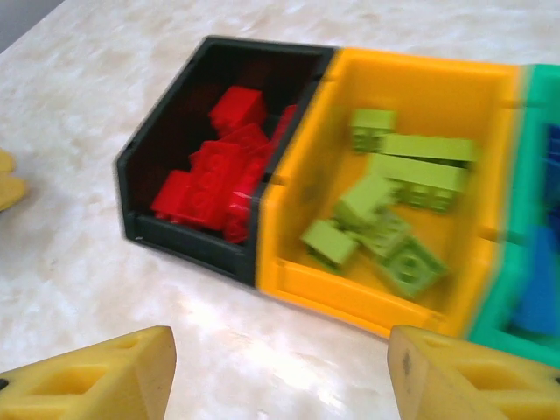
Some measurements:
What is the depth value of the point at (464, 45)? Answer in a sentence.
It's roughly 0.336 m from the lens.

By what amount is the point at (218, 286) deeper than the point at (467, 307)? Tell me briefly.
0.098 m.

Which has the lower depth value, the point at (18, 207) or the point at (55, 52)? Answer in a sentence.
The point at (18, 207) is in front.

Find the depth of the point at (224, 394). Tell me briefly.
0.230 m, roughly.

Next, the distance between the point at (218, 286) and the point at (21, 320). Tell me briefly.
Roughly 0.176 m in a straight line.

Is the gap between the camera and the point at (21, 320) smaller than 0.2 m? Reply YES or NO.
NO.

Roughly how far is the point at (467, 307) from the point at (55, 52) in the actual scene? Tell me briefly.
Estimated: 0.594 m.

Any idea how far the point at (18, 207) is from the point at (224, 394)? Tell me briefly.
About 0.295 m apart.

